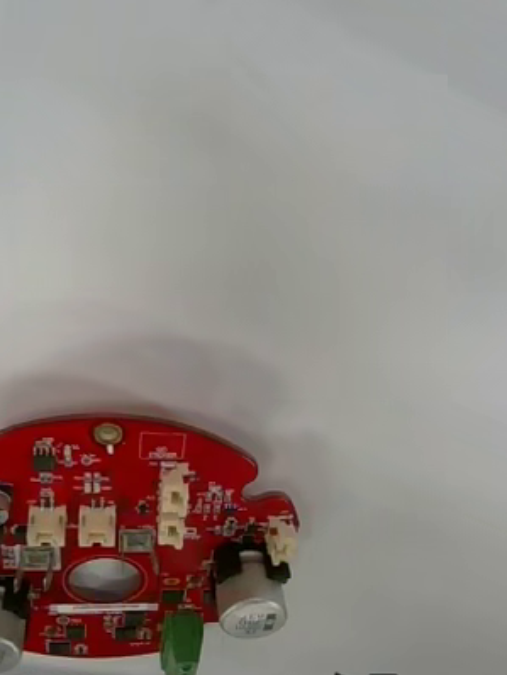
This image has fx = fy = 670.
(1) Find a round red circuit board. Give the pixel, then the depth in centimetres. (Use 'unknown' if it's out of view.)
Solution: (x=134, y=487), 14.3 cm
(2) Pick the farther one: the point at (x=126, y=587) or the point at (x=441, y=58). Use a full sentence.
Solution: For the point at (x=126, y=587) versus the point at (x=441, y=58), the deeper object is the point at (x=126, y=587).
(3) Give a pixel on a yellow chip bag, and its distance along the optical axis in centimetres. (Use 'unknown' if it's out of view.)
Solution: unknown
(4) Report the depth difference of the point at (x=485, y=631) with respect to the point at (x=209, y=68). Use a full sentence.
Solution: The difference in camera distance, the point at (x=485, y=631) minus the point at (x=209, y=68), is 8.9 cm.
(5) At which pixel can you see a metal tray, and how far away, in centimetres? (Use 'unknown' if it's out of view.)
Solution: unknown
